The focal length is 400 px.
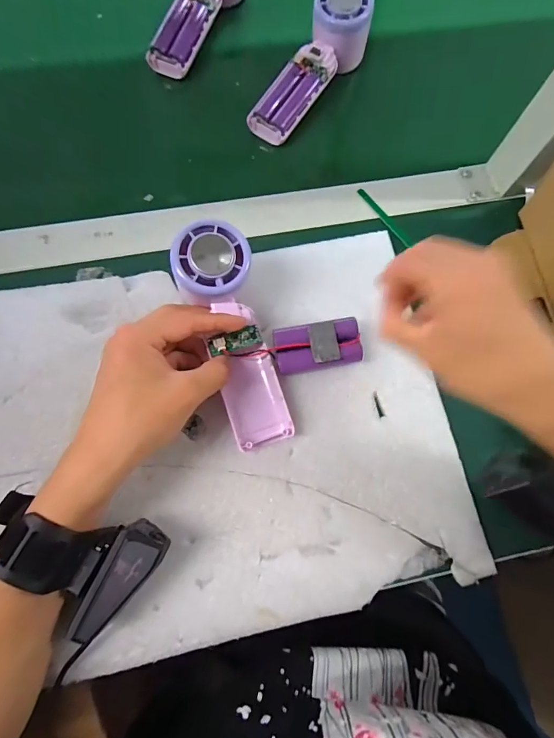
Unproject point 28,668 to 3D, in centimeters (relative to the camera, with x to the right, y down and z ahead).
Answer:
(-14.0, 16.9, 22.4)

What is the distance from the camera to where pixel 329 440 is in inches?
11.88

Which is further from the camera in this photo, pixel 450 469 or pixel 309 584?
pixel 450 469

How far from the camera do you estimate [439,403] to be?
31.4 cm

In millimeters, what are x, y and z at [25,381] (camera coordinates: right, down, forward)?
(-191, 10, 301)

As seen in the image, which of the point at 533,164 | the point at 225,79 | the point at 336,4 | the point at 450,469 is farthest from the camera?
the point at 225,79

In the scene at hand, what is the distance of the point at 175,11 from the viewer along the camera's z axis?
39.8 centimetres

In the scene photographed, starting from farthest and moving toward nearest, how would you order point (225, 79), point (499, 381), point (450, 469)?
1. point (225, 79)
2. point (450, 469)
3. point (499, 381)

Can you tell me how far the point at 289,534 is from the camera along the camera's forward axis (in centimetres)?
28.1

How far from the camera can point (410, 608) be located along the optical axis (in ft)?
1.390

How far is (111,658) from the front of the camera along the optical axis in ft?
0.851

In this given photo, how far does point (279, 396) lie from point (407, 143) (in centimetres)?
50.0

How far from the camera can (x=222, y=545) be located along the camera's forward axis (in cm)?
27.7

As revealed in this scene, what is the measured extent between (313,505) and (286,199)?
0.893 feet

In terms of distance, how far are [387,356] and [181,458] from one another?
18.0cm

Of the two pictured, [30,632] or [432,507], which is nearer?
[30,632]

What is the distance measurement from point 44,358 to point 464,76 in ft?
2.071

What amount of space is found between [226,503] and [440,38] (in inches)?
24.81

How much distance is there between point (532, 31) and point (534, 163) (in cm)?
31.4

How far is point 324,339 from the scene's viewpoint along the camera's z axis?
0.302 meters

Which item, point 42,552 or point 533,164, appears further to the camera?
point 533,164

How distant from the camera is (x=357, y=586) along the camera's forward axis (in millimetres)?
275

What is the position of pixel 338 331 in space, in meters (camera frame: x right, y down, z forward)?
(0.048, -0.029, 0.306)
